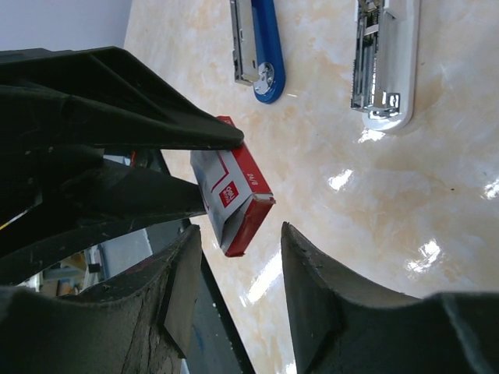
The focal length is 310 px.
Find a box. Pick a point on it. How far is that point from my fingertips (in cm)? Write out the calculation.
Where the fingertips would meet: pixel (241, 231), depth ≈ 14.9 cm
Box: pixel (238, 198), depth ≈ 13.6 cm
Forward = object depth − fingertip depth = 13.6 − 14.9 = -1.3 cm
Right of the fingertips ≈ -0.1 cm
Down from the fingertips ≈ -1.6 cm
Straight-line distance = √(forward² + right² + down²) = √((-1.3)² + (-0.1)² + (-1.6)²) = 2.1 cm
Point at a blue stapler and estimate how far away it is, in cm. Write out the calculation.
Position in the image: (259, 62)
Edges: (233, 53), (281, 49)
Apparent size = √((281 − 233)² + (53 − 49)²) = 48 px
Real size ≈ 4.2 cm
Distance from the camera = focal length × real size / apparent size = 310 × 4.2 / 48 = 27.1 cm
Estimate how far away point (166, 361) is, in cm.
8.1
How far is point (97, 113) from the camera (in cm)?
11.1
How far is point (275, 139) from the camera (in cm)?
27.6
